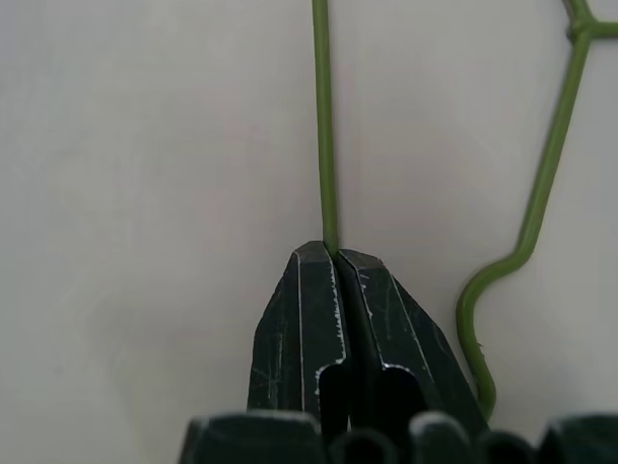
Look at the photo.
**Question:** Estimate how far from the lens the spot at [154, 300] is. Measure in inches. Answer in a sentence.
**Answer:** The distance between the lens and the spot at [154, 300] is 4.0 inches.

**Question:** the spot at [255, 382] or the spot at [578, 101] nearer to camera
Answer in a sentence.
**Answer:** In this photo, of the spot at [255, 382] and the spot at [578, 101], the one closer to the camera is the spot at [255, 382].

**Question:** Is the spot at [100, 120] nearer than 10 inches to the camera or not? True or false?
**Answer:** true

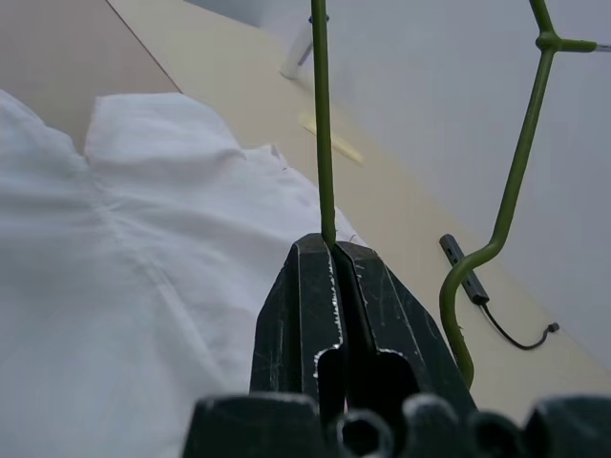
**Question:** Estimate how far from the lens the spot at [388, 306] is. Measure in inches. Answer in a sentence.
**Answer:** The distance between the lens and the spot at [388, 306] is 2.6 inches.

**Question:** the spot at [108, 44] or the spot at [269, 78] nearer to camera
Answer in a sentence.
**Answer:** In this photo, of the spot at [108, 44] and the spot at [269, 78], the one closer to the camera is the spot at [108, 44].

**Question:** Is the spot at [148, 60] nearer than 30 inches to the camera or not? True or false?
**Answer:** true

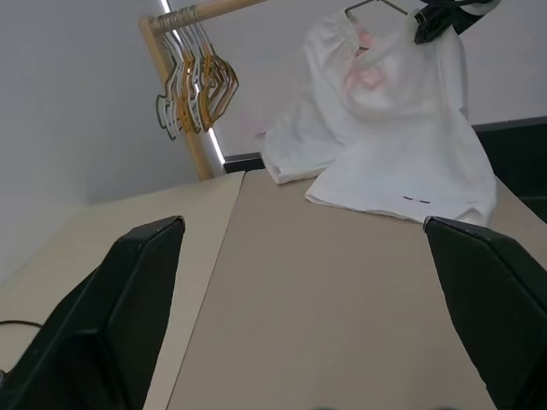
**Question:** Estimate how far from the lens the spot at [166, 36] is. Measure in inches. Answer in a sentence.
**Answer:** The distance between the lens and the spot at [166, 36] is 27.2 inches.

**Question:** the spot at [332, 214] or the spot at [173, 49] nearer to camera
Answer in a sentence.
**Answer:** In this photo, of the spot at [332, 214] and the spot at [173, 49], the one closer to the camera is the spot at [332, 214].

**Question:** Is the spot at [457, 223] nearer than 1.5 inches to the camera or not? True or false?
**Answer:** false

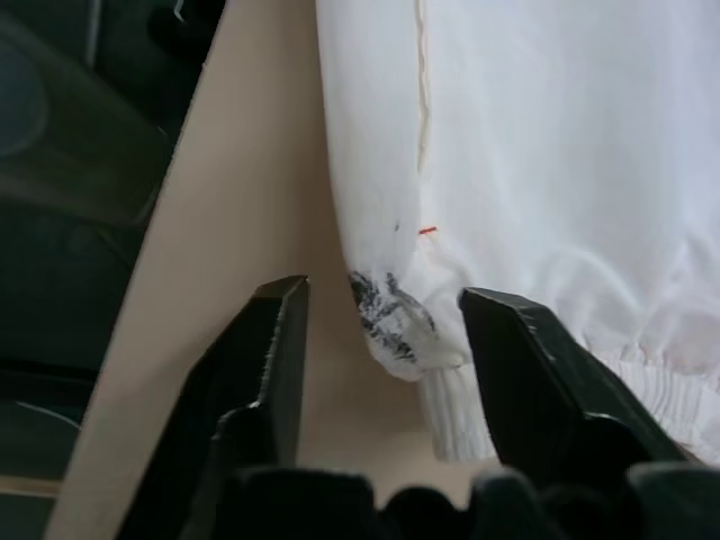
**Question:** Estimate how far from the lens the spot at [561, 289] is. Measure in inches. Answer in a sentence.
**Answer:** The distance between the lens and the spot at [561, 289] is 5.1 inches.

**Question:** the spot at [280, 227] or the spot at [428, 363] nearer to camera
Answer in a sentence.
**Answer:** In this photo, of the spot at [280, 227] and the spot at [428, 363], the one closer to the camera is the spot at [428, 363].

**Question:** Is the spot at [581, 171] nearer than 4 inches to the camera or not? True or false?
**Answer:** false

